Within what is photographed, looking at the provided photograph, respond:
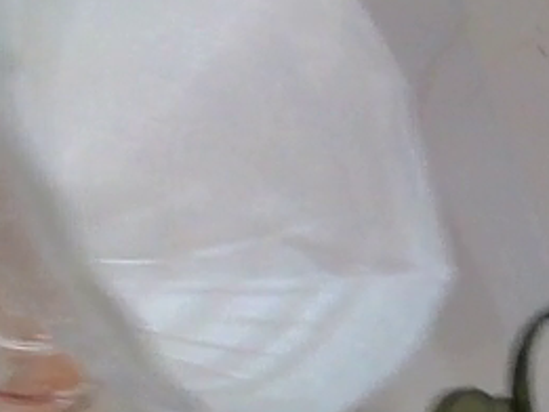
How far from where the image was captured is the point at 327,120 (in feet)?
0.619

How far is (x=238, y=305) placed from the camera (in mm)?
177

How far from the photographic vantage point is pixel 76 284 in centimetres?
11.6

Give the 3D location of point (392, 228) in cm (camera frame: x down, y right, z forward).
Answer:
(0.5, 2.6, 18.2)

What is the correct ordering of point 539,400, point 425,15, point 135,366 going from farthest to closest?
point 425,15, point 539,400, point 135,366

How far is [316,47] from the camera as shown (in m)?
0.186

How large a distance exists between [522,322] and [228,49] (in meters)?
0.418

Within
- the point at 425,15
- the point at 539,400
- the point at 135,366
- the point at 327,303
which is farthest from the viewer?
the point at 425,15

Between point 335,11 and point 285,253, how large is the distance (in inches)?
2.19

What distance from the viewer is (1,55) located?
11.4 cm

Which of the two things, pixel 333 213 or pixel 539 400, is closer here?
pixel 333 213

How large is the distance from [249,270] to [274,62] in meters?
0.047

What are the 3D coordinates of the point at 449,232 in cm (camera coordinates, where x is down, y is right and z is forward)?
(1.6, 10.9, 51.3)

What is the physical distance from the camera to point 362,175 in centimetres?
18.6

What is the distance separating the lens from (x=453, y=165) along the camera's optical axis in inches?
21.17

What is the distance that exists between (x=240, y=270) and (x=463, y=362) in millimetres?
329

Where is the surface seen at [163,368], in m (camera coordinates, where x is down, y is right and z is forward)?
(0.023, -0.015, 0.116)

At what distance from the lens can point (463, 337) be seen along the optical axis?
49.1cm

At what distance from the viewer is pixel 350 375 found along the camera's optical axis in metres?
0.150

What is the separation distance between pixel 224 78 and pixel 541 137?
51.5 centimetres

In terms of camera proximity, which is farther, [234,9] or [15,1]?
[234,9]

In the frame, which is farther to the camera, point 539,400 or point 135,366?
point 539,400
